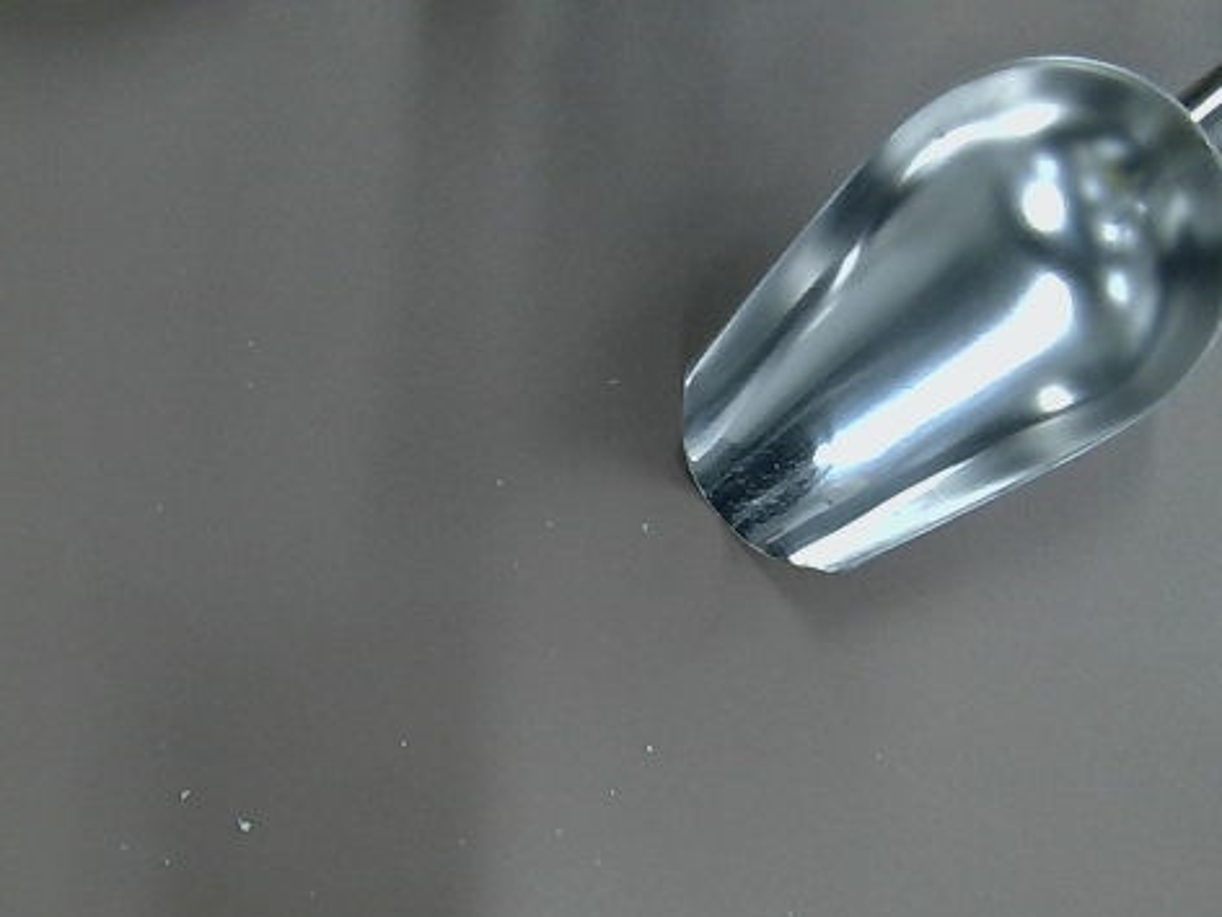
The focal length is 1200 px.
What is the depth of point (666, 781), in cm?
34.3
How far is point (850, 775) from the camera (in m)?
0.34
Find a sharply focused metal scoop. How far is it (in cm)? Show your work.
Location: (1010, 283)
Endpoints: (910, 120), (1179, 379)
Span in pixels = √((1179 - 910)² + (379 - 120)²) = 373 px
Real span ≈ 9.5 cm
Depth = focal length × real span / span in pixels = 1200 × 9.5 / 373 = 30.6 cm
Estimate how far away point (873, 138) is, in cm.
34.3
